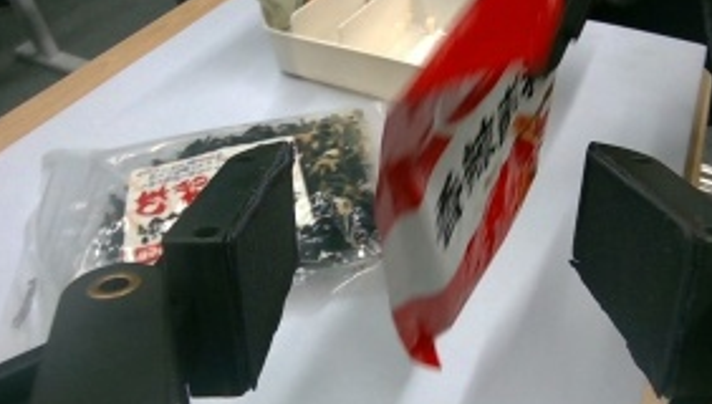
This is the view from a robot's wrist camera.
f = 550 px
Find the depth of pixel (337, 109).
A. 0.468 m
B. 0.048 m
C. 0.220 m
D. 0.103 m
A
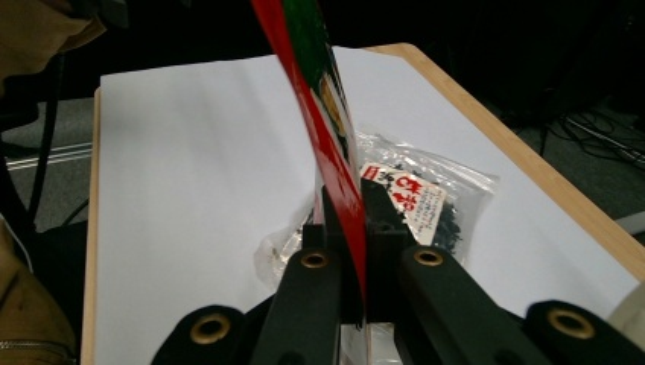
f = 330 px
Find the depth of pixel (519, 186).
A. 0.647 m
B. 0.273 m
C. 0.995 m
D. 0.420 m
D
